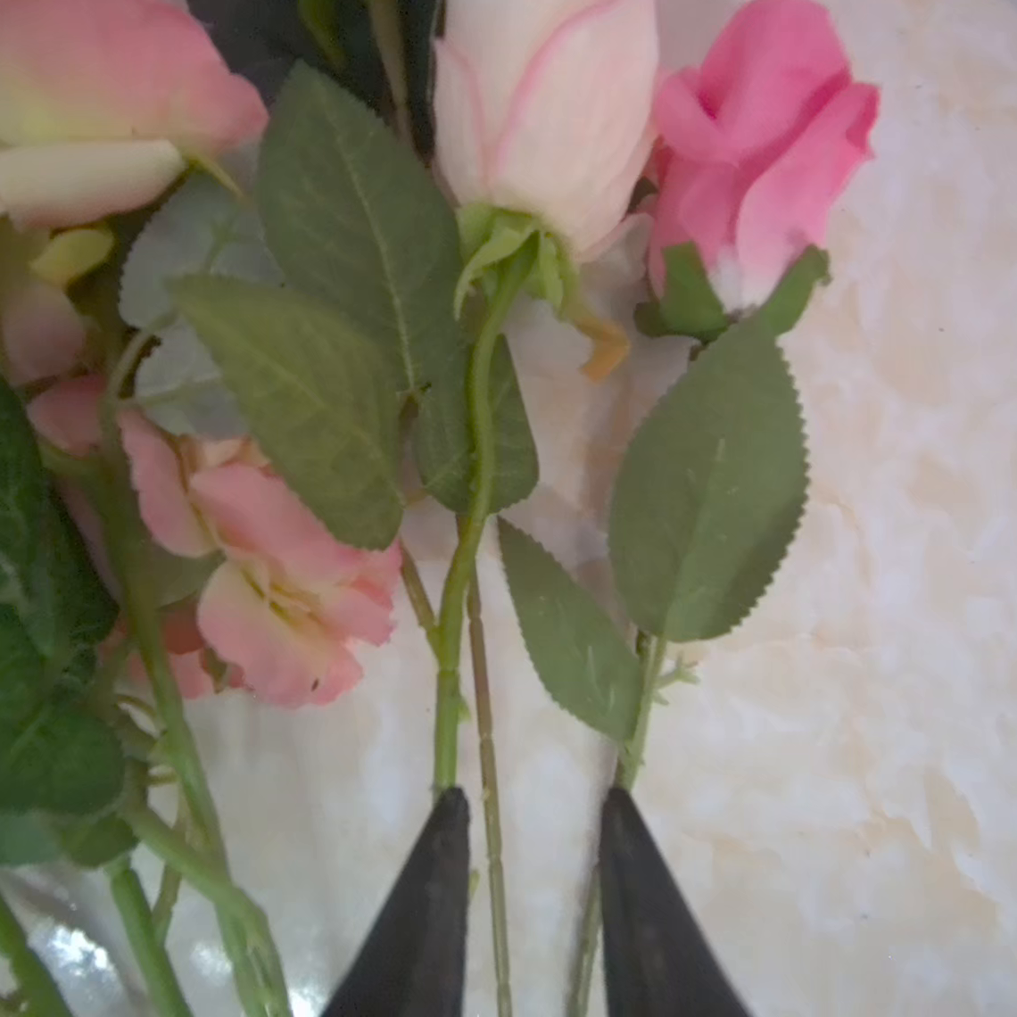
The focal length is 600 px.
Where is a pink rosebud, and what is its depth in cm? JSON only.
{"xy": [764, 119], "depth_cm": 12.9}
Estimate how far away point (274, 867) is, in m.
0.141
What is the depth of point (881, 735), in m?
0.175
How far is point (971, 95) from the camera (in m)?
0.193
